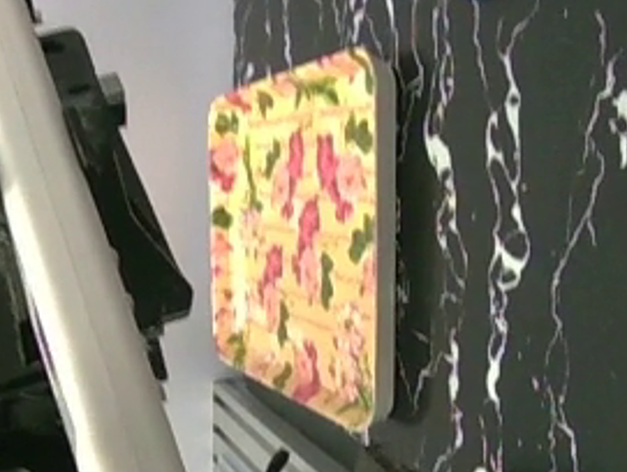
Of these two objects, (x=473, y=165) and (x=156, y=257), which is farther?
(x=473, y=165)

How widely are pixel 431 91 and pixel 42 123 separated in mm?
327

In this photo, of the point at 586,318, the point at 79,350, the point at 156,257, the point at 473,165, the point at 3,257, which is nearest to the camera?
the point at 79,350

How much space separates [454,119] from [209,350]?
0.436 meters

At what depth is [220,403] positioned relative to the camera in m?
0.818

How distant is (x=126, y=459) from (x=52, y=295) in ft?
0.110

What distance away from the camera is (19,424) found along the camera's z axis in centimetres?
33.0

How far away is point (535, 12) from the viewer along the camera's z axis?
1.315 feet

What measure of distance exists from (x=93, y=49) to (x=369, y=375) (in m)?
0.378

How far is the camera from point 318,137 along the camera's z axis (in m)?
0.593

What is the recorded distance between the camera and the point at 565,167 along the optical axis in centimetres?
38.5

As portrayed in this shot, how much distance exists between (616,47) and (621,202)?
0.056 meters

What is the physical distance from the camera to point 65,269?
16.2 cm

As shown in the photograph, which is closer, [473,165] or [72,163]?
[72,163]

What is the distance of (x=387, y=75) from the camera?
50.6 centimetres

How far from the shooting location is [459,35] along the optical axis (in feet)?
1.488

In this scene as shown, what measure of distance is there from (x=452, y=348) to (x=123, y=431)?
326 mm

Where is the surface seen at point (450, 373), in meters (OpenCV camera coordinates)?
(0.067, 0.070, 0.464)

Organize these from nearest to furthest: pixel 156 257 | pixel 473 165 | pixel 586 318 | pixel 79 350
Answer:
pixel 79 350 < pixel 156 257 < pixel 586 318 < pixel 473 165

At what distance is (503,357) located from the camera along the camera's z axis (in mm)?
423

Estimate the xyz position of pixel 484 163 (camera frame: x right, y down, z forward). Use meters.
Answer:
(0.076, -0.032, 0.436)

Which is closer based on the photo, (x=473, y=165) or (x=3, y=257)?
(x=3, y=257)

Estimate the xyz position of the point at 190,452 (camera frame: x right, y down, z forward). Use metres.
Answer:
(-0.116, 0.205, 0.839)
